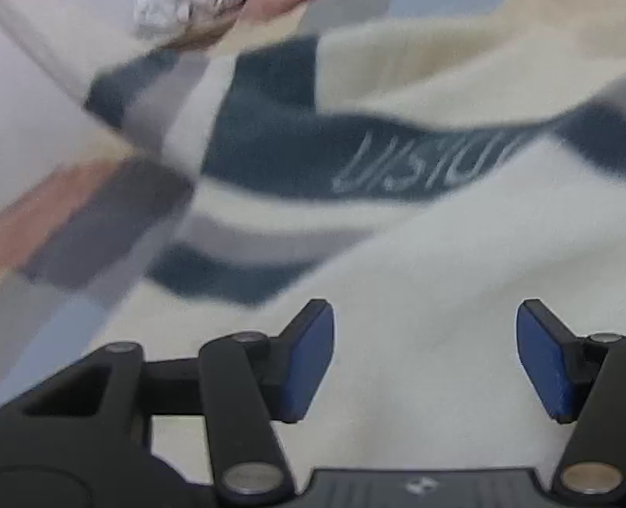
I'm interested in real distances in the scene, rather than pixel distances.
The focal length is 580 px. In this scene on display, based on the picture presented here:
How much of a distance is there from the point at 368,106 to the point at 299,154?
0.058 metres

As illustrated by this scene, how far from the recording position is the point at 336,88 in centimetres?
43.2

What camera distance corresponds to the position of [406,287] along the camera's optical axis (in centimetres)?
21.3

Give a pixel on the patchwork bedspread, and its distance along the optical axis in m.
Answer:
[50, 238], 0.540 m

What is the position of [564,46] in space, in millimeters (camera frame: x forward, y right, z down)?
(386, 188, -156)

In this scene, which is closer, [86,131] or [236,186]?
[236,186]

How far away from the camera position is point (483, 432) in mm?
162

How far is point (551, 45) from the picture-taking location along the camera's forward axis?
395 millimetres

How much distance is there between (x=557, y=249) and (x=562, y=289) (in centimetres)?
1.8

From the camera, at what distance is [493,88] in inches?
14.52

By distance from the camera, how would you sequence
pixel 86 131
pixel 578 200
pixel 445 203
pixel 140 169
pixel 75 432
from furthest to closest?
pixel 86 131, pixel 140 169, pixel 445 203, pixel 578 200, pixel 75 432

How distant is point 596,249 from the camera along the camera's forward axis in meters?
0.182

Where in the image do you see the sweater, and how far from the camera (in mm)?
(493, 191), 231 mm

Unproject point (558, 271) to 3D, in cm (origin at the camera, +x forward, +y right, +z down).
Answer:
(18.4, 8.3, 0.7)

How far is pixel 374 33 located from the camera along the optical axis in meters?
0.436

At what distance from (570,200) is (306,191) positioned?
18.3cm

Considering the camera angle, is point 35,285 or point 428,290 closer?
point 428,290

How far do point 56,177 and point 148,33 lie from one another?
2.232 feet

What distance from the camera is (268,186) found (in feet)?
1.251
